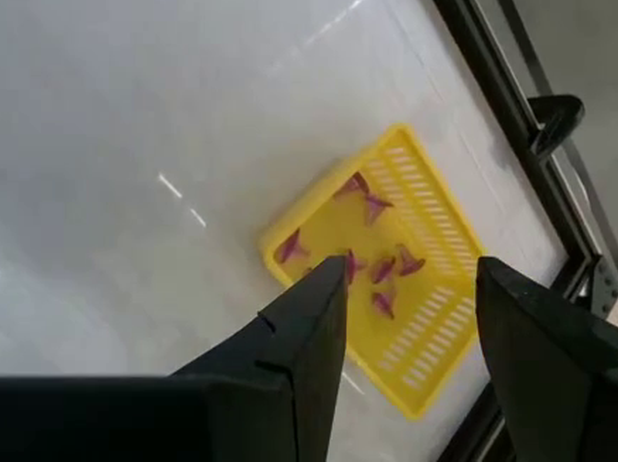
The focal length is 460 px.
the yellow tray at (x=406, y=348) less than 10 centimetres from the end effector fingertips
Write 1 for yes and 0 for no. 0
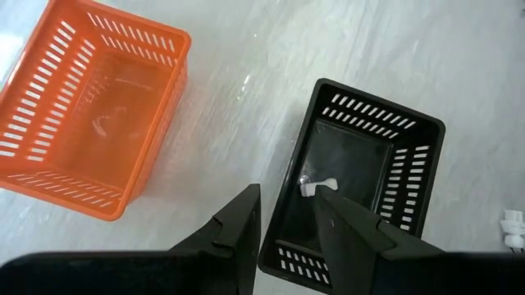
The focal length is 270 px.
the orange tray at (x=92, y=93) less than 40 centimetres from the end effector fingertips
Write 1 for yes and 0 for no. 1
